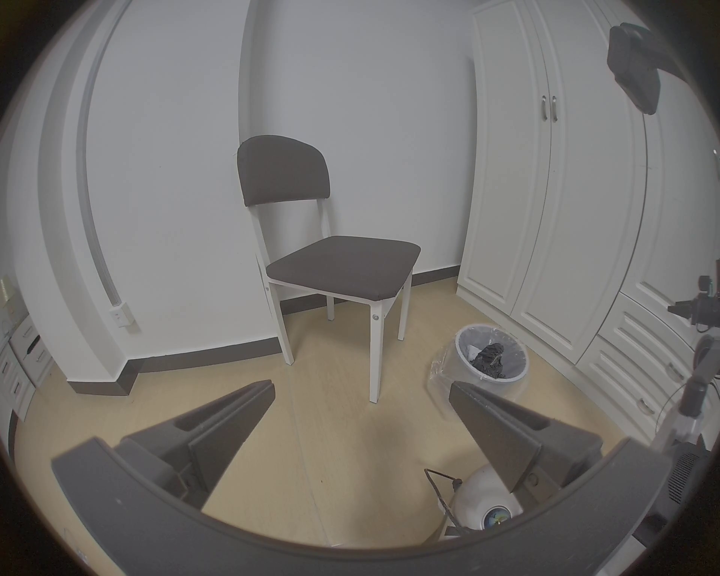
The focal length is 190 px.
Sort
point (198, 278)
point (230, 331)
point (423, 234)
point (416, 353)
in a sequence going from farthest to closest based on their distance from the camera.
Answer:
1. point (423, 234)
2. point (416, 353)
3. point (230, 331)
4. point (198, 278)

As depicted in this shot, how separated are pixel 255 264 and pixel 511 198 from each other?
110.2cm

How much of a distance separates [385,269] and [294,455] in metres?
0.585

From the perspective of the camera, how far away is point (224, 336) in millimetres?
667

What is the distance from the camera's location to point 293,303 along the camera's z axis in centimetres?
101.7

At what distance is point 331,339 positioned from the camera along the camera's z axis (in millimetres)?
874

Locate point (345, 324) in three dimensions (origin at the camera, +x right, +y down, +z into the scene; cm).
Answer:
(-7.3, 17.8, 96.7)

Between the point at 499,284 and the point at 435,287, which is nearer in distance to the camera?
the point at 499,284

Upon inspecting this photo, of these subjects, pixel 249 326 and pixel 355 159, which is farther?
pixel 355 159

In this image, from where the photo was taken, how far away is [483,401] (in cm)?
6.5

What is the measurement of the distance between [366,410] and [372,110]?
1257 mm

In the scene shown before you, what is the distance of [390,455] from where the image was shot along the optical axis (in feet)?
1.440

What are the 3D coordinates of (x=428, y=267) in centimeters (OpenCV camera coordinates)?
(47.0, -14.3, 127.7)

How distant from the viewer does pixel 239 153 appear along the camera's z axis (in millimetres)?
376

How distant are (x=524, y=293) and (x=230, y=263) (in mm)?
1218

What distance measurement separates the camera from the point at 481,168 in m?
0.790

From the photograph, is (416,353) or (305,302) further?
(305,302)

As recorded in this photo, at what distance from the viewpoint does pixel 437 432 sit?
1.598 feet

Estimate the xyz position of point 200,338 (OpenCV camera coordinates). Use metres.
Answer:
(-0.637, 0.198, 0.629)

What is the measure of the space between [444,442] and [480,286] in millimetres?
830

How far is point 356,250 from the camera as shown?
1.964ft

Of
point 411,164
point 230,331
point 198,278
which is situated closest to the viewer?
point 198,278

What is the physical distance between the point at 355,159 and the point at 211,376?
1.160 meters
